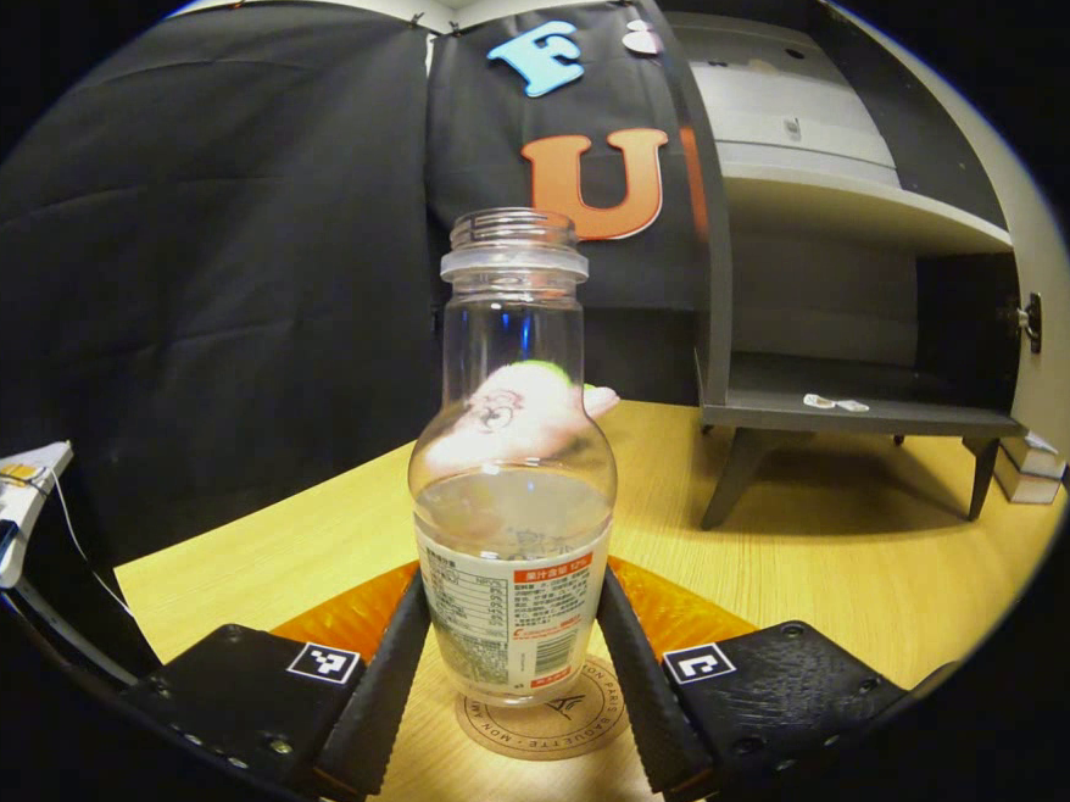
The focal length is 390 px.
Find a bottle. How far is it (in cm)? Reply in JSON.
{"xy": [513, 457], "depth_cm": 9.6}
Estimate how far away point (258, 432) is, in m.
0.610
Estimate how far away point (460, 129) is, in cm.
74.3
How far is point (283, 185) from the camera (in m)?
0.550
